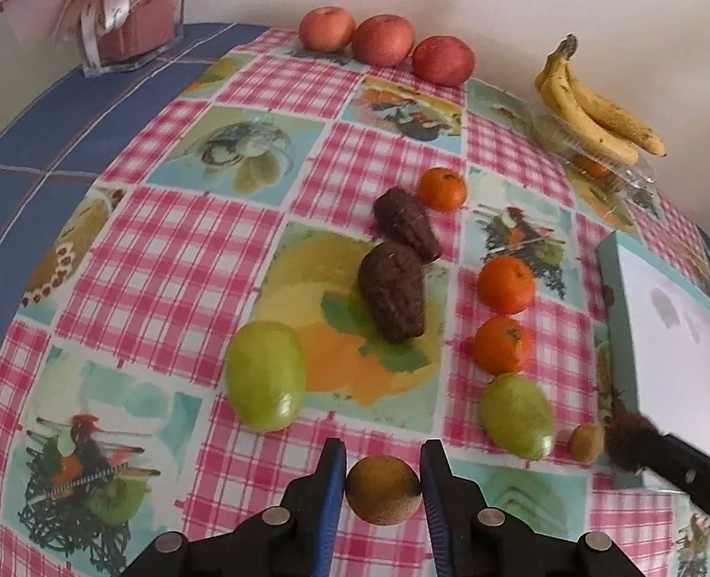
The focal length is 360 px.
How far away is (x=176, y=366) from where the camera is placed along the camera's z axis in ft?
0.572

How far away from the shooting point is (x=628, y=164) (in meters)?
0.336

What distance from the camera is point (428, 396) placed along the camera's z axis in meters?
0.192

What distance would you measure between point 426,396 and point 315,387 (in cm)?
6.3

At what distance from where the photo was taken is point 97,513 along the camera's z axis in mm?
120

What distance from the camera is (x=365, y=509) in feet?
0.315

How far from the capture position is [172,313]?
0.189 m

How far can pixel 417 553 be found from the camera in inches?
5.61

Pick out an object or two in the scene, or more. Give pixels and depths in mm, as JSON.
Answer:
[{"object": "brown kiwi", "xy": [383, 491], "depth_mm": 95}]

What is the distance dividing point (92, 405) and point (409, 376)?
0.184 m

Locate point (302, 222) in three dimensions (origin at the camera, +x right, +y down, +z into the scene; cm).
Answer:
(-3.5, -4.5, 23.8)

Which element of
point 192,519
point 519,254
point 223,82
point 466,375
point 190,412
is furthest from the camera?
point 223,82

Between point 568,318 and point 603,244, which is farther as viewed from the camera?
point 603,244

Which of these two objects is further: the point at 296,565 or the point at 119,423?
the point at 119,423

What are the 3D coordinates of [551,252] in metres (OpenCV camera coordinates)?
(0.169, -0.038, 0.280)

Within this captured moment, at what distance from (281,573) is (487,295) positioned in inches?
7.94

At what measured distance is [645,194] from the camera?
424mm

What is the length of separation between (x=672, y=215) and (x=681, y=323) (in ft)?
0.925
